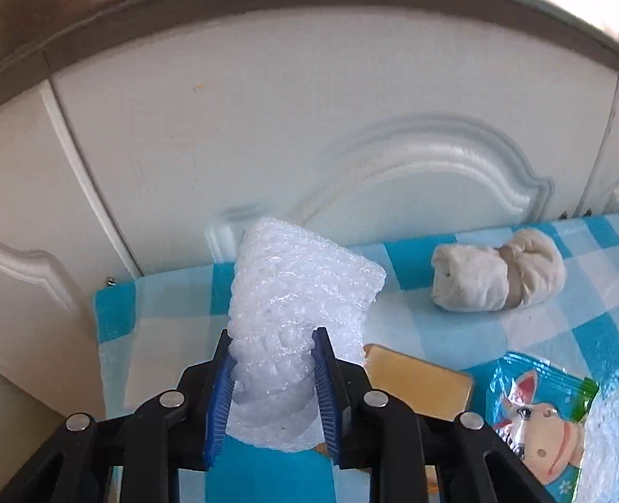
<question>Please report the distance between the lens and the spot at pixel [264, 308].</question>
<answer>Roughly 103 millimeters</answer>
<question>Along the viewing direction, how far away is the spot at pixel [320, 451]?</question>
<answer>Roughly 120 millimeters</answer>
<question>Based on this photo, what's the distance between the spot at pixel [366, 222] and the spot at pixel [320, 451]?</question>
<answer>Roughly 141 millimeters</answer>
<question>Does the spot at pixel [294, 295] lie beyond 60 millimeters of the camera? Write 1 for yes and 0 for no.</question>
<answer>1</answer>
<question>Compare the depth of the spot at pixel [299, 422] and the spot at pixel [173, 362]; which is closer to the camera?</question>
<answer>The spot at pixel [299, 422]</answer>
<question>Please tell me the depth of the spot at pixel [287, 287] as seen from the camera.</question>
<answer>Roughly 110 millimeters</answer>
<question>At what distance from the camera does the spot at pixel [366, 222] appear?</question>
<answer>Roughly 208 millimeters</answer>
